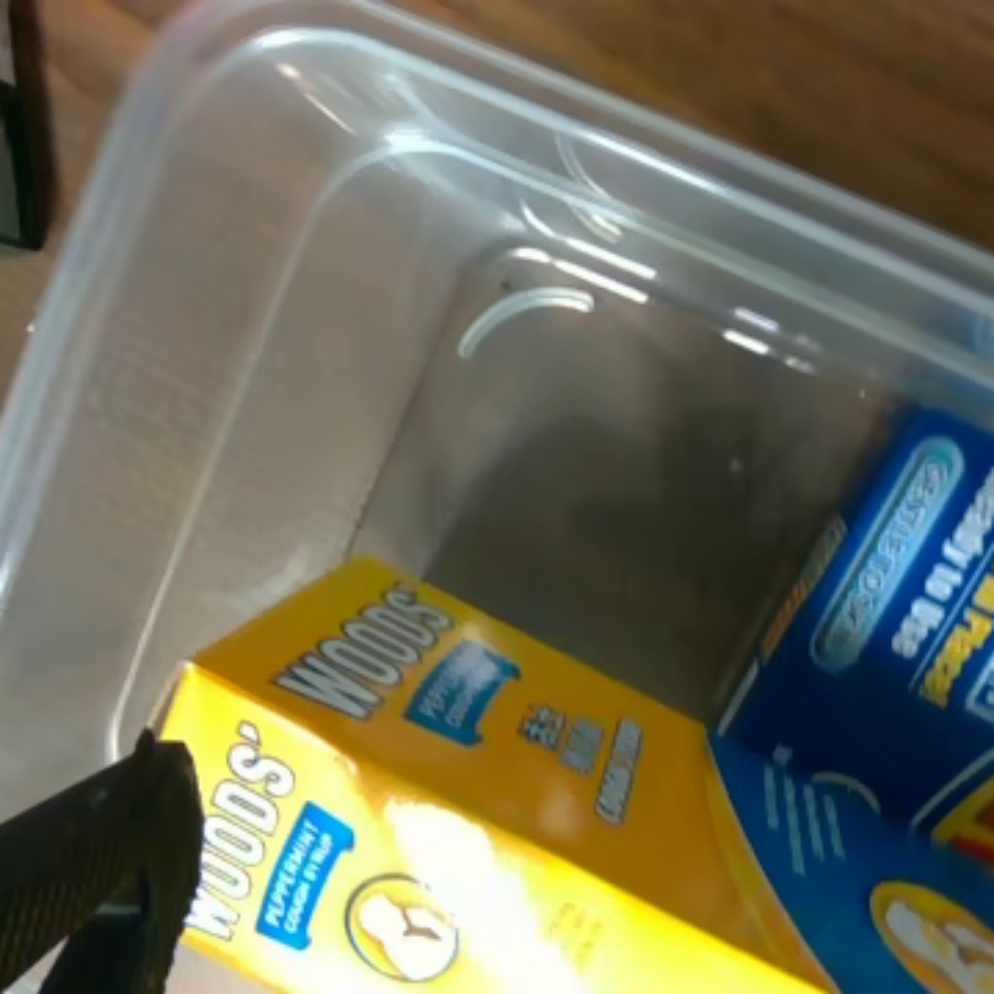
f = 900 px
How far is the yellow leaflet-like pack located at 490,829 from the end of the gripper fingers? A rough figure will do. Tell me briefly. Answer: Close to 27 millimeters.
